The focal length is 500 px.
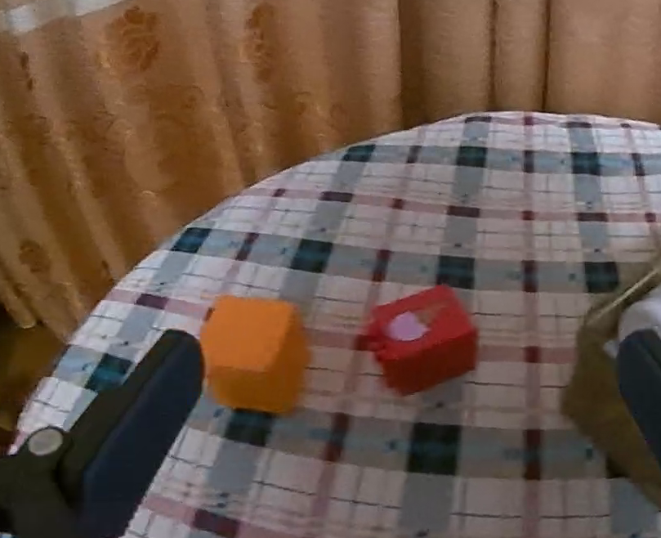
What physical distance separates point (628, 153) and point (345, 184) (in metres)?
0.210

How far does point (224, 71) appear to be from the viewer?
456mm

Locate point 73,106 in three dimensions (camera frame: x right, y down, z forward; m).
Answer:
(-0.363, -0.205, 0.599)

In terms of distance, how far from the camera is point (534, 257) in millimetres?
270

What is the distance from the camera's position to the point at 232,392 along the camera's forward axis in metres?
0.221

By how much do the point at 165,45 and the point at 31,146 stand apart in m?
0.377

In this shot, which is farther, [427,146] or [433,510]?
[427,146]

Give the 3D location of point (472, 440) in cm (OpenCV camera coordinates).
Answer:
(5.8, 7.6, 20.1)

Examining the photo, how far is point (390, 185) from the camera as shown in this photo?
330 millimetres

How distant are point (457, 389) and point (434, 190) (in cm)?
14.7

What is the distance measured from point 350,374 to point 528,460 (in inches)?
3.62

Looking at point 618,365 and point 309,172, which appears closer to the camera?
point 618,365

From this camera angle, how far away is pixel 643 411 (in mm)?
84

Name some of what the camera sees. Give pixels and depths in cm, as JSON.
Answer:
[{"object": "orange cube", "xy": [255, 352], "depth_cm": 21.0}, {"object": "gold tin tray", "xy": [594, 369], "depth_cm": 16.7}, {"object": "red cube", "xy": [422, 348], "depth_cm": 20.5}, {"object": "plaid tablecloth", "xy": [422, 491], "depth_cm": 19.0}]

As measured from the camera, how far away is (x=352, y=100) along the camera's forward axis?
50.1cm

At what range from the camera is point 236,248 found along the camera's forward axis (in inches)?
12.04

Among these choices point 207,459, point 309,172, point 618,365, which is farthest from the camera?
point 309,172

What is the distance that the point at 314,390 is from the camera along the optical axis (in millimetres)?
235
